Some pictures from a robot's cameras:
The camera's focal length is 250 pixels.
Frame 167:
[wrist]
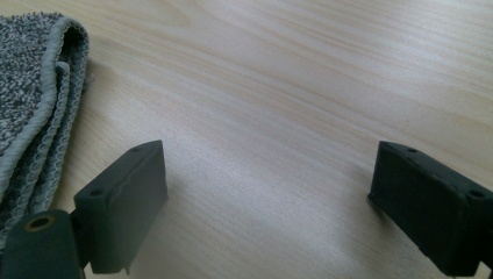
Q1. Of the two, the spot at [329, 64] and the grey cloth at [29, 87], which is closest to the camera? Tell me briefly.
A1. Looks like the grey cloth at [29, 87].

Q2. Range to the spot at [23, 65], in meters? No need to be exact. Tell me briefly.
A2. Around 0.10 meters.

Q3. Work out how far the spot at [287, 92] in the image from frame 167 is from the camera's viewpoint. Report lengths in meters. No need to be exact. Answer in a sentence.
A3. I'd say 0.13 meters.

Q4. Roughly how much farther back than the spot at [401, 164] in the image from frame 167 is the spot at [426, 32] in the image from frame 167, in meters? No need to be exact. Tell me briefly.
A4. Roughly 0.07 meters.

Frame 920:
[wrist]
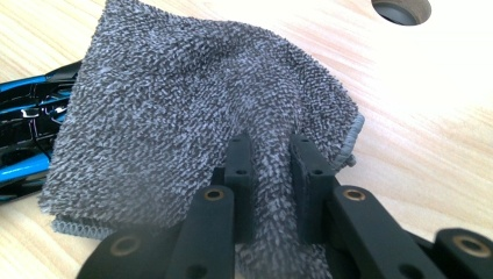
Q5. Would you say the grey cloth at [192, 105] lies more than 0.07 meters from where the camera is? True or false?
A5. true

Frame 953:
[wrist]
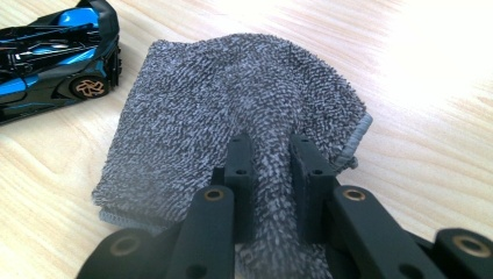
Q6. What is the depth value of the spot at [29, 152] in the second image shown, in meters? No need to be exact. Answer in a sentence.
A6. The spot at [29, 152] in the second image shown sits about 0.13 meters away.

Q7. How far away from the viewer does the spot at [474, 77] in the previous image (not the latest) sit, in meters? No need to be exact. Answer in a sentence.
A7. It's 0.18 meters away.

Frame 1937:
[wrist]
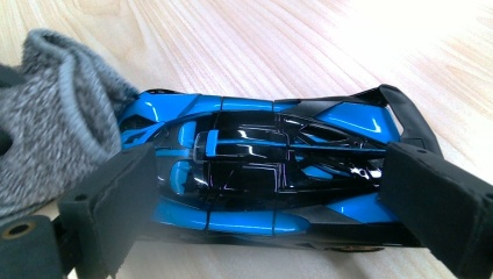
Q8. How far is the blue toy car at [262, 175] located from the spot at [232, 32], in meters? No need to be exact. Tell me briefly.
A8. ~0.13 meters

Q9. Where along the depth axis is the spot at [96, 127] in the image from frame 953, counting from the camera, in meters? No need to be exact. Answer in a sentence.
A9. It's roughly 0.17 meters from the lens.

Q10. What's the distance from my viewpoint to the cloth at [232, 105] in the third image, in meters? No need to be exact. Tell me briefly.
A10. Depth: 0.11 meters.

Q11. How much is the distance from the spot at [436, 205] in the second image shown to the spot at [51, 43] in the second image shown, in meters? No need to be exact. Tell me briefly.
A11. roughly 0.28 meters

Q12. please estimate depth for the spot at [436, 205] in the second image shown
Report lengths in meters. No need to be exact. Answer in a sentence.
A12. It's about 0.15 meters away.

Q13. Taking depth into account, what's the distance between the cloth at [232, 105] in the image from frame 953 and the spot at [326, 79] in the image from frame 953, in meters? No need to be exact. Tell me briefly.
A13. 0.05 meters or so.

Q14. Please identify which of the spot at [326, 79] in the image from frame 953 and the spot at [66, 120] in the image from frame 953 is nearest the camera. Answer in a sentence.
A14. I'd say the spot at [326, 79] in the image from frame 953.

